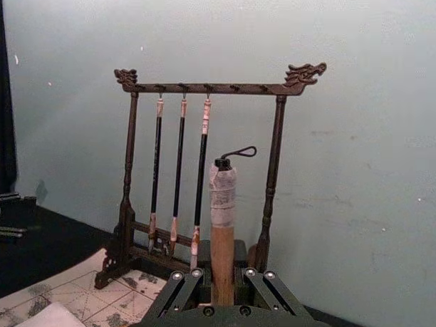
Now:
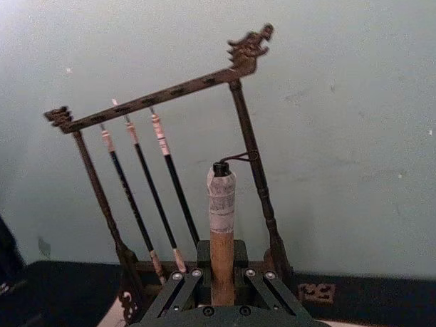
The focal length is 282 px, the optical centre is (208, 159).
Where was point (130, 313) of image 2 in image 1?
[108, 263]
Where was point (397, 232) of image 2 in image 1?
[365, 279]
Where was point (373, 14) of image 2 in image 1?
[403, 91]
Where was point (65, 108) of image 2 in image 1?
[134, 71]
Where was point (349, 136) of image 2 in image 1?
[353, 181]
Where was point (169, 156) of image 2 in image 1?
[205, 136]
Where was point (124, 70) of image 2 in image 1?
[188, 64]
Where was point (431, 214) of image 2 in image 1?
[399, 272]
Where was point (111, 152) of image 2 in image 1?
[158, 117]
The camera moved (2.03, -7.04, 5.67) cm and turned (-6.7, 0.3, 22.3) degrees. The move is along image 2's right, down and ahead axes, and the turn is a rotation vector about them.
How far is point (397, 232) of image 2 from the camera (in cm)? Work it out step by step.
Same point in image 1: (365, 279)
Lens distortion: small
Corrected for the turn = (365, 279) rotated by (6.7, -0.3, -22.3) degrees = (385, 177)
Shift in y = 177 - 232 = -55 px
Pixels from centre = 177 - 159 = 18 px
Depth = (focal length × move down - pixels from centre × move ahead) / shift = (282 × (-7.04) - 18 × 5.67) / (-55) = (-1985.28 - 102.06) / (-55) = -2087.34 / (-55) = 38.0 cm
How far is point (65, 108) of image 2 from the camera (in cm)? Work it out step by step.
Same point in image 1: (134, 71)
Lens distortion: small
Corrected for the turn = (134, 71) rotated by (6.7, -0.3, -22.3) degrees = (94, 71)
Shift in y = 71 - 108 = -37 px
Pixels from centre = 71 - 159 = -88 px
Depth = (focal length × move down - pixels from centre × move ahead) / shift = (282 × (-7.04) - (-88) × 5.67) / (-37) = (-1985.28 - (-498.96)) / (-37) = -1486.32 / (-37) = 40.2 cm
